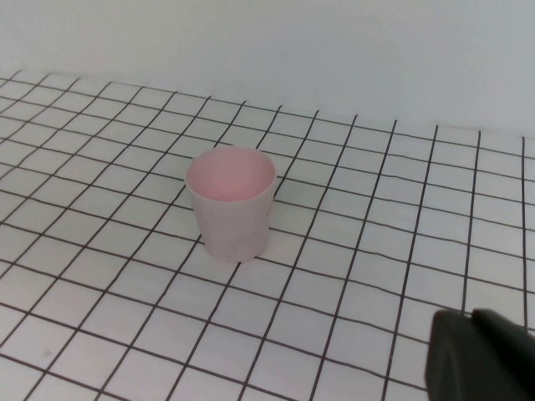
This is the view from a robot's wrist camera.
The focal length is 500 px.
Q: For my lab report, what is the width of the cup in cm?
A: approx. 6.5 cm
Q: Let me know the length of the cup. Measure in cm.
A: approx. 10.2 cm
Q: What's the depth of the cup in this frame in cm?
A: approx. 45.5 cm
